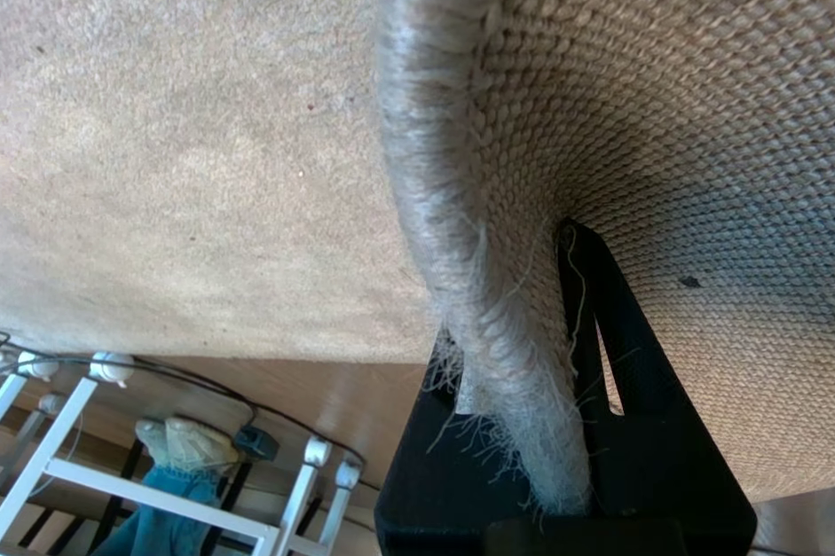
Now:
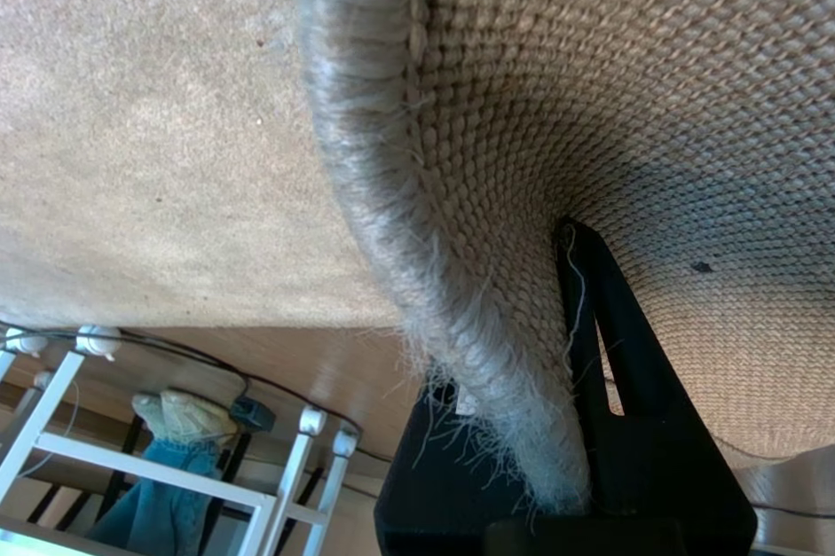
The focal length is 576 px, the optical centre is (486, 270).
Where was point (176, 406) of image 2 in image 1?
[180, 433]
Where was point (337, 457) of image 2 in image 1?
[340, 488]
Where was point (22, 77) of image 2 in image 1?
[79, 126]
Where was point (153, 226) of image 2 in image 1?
[183, 262]
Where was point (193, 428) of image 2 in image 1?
[196, 456]
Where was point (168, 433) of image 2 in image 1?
[170, 460]
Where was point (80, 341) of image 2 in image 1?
[93, 368]
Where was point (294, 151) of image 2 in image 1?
[330, 200]
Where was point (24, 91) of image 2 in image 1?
[79, 138]
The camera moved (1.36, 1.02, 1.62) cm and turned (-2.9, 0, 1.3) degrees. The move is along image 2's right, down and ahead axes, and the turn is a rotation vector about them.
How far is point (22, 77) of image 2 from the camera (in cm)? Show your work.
In image 1: (79, 126)
Lens distortion: too large to triangulate
Estimated depth ≈ 29.5 cm
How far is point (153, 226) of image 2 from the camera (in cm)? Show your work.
In image 1: (183, 262)
Lens distortion: small
Corrected for the turn = (183, 262) rotated by (2.9, 0, -1.3) degrees = (182, 240)
Shift in x = 182 - 153 = 29 px
Pixels from centre = 182 - 486 = -304 px
Depth = (focal length * move right - pixels from centre * move ahead) / shift = (576 * 1.36 - (-304) * 1.62) / 29 = (783.36 - (-492.48)) / 29 = 1275.84 / 29 = 44.0 cm
